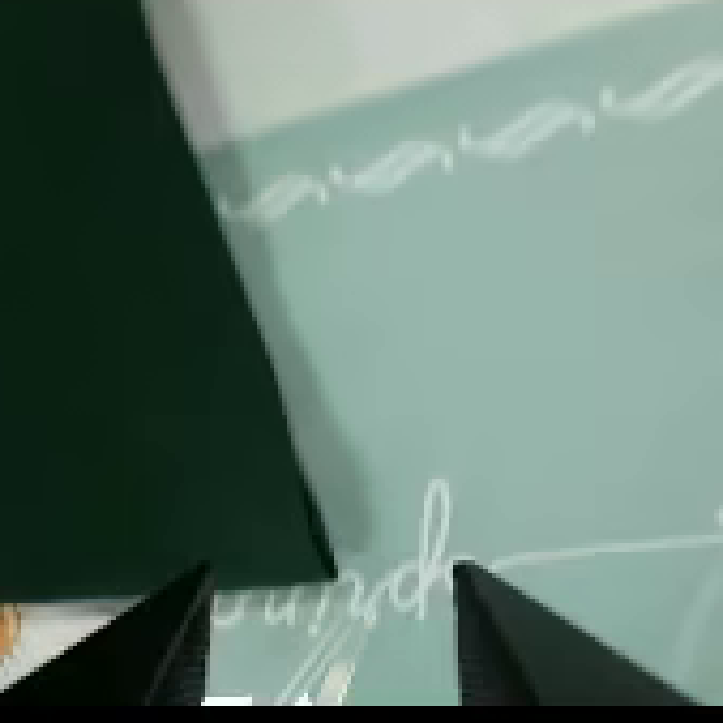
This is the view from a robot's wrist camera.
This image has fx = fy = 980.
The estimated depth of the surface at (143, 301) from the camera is 298 millimeters.
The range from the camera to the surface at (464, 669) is 185 millimeters.
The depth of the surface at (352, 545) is 302 millimeters.
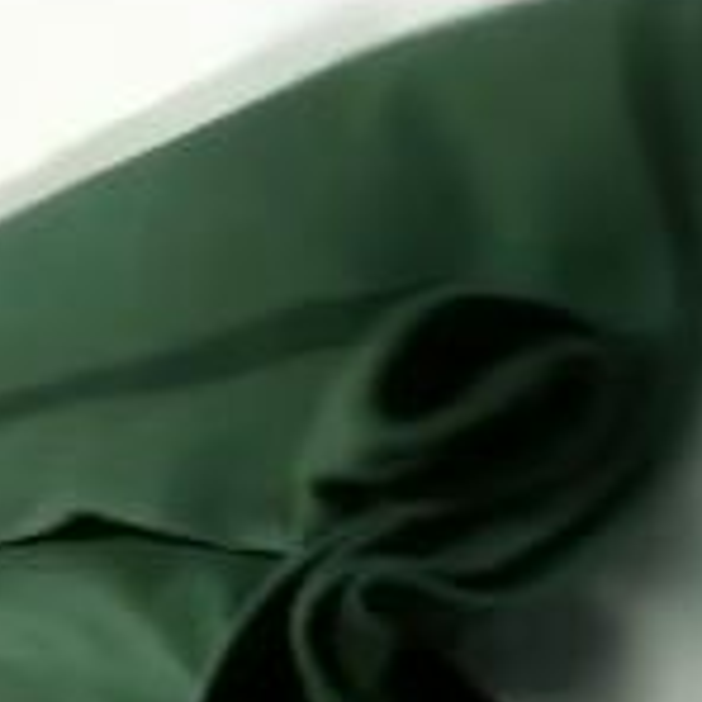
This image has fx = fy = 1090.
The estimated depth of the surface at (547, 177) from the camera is 168 millimeters.
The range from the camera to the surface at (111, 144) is 250 millimeters.
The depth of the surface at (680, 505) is 171 millimeters.
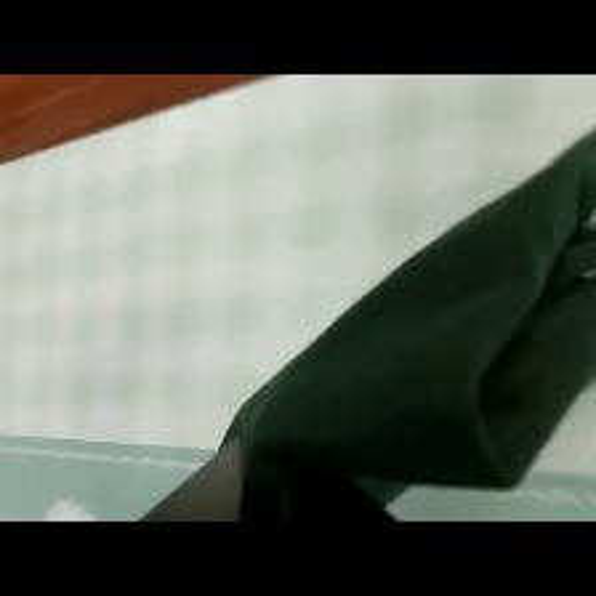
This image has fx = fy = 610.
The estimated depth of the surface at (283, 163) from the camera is 598 millimeters.
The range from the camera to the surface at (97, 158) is 753 millimeters.
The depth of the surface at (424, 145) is 518 millimeters.
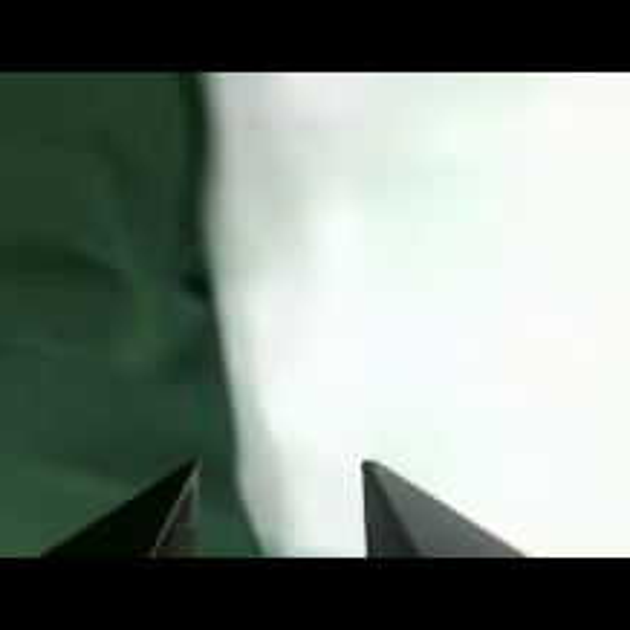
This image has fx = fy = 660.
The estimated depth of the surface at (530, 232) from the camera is 199 millimeters.
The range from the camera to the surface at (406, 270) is 214 millimeters.
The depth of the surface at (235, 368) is 250 millimeters.
